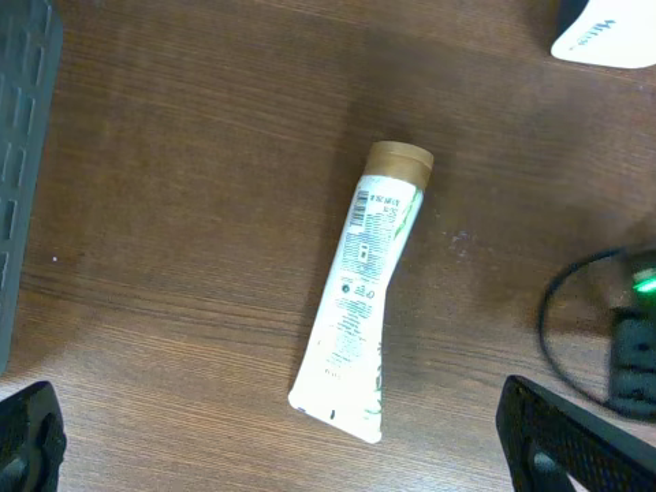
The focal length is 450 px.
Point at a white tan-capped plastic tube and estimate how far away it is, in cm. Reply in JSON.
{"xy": [338, 384], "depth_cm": 32.4}
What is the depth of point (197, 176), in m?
0.35
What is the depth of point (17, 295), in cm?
34.6
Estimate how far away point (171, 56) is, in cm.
35.6
